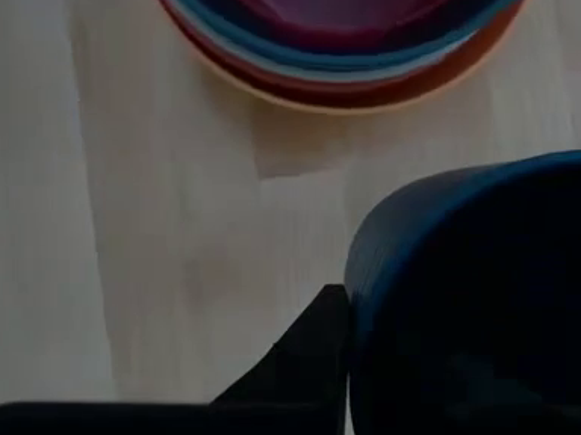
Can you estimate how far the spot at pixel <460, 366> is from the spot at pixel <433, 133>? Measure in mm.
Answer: 197 millimetres.
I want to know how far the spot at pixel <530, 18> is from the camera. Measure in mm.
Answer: 247 millimetres.
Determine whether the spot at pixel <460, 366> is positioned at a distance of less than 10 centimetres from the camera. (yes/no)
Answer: Yes.
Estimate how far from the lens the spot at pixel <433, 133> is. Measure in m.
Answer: 0.247 metres.
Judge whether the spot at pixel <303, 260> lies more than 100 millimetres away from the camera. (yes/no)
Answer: Yes.
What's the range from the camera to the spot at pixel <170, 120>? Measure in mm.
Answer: 249 millimetres.
